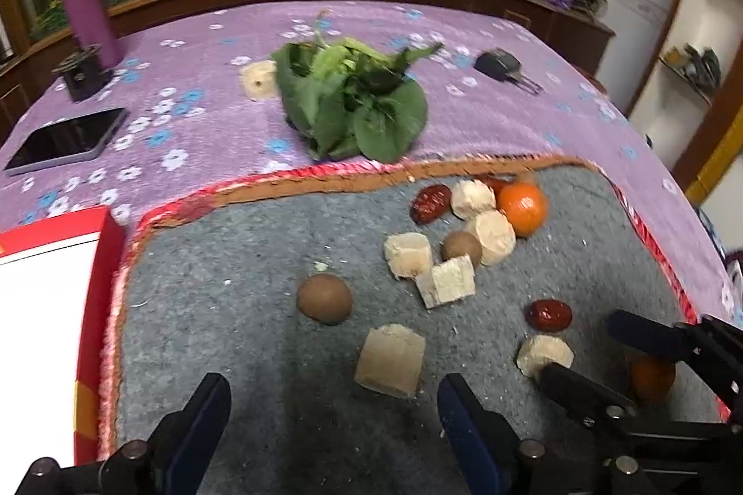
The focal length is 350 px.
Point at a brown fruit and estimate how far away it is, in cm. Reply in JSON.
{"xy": [325, 299], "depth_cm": 16.3}
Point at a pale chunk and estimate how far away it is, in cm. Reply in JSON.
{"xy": [391, 360], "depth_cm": 14.3}
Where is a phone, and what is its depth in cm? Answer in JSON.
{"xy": [67, 141], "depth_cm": 26.4}
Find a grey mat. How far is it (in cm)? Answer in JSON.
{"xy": [282, 471], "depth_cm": 13.7}
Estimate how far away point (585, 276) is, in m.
0.19
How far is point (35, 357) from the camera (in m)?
0.16
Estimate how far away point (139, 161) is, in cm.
25.0
